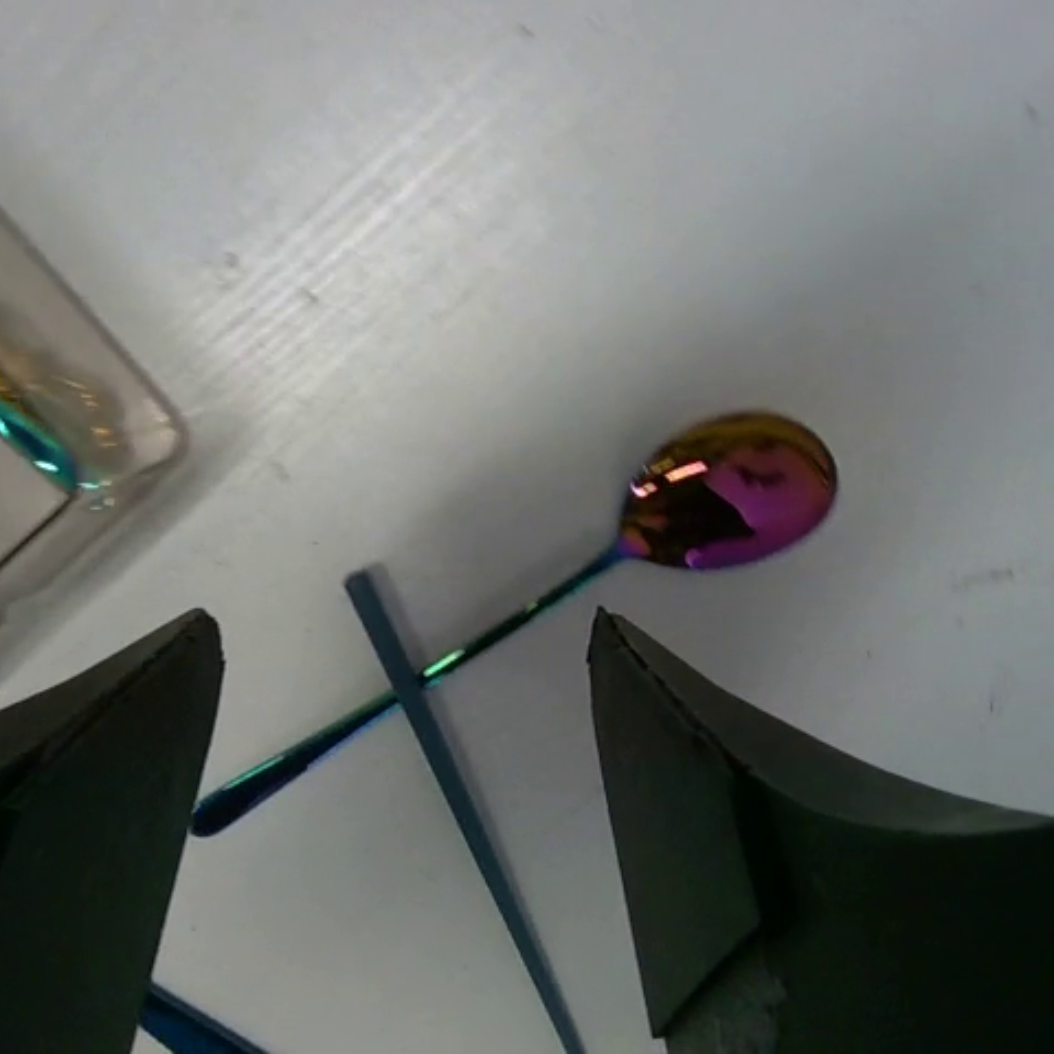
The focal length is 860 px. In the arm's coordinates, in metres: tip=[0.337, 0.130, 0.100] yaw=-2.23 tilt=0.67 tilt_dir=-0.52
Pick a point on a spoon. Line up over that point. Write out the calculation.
Spoon: at (741, 484)
Spot straight below the gripper: (457, 530)
Error right in the image: about 0.069 m
Error up in the image: about 0.018 m
Image right, in the arm's axes = (cos(yaw), sin(yaw)) = (cos(-2.23), sin(-2.23)) = (-0.612, -0.790)
Image up, in the arm's axes = (-sin(yaw), cos(yaw)) = (0.790, -0.612)
Move = error right * image right + error up * image up = 0.069 * (-0.612, -0.790) + 0.018 * (0.790, -0.612) = (-0.028, -0.066) m
Goal = tip + move = (0.337, 0.130) + (-0.028, -0.066) = (0.309, 0.064) m
Distance to move = sqrt((-0.028)^2 + (-0.066)^2) = 0.072 m
Lined up already (within 0.02 m)? 0.072 >= 0.02, so no
